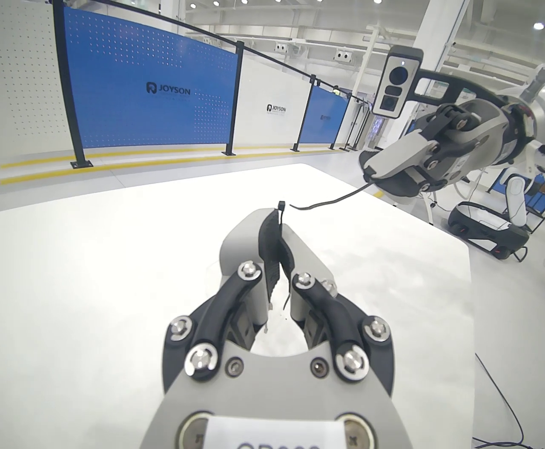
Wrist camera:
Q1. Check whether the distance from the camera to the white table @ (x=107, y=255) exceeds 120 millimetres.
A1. yes

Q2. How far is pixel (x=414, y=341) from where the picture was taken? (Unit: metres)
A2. Looks like 0.250 metres.

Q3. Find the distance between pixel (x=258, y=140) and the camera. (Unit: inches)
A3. The camera is 117.0 inches from pixel (x=258, y=140).

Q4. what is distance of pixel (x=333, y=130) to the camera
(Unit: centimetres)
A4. 412.5 centimetres, roughly.

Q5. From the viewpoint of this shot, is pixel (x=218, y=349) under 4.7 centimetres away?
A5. no

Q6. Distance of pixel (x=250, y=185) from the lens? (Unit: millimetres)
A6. 515 millimetres.

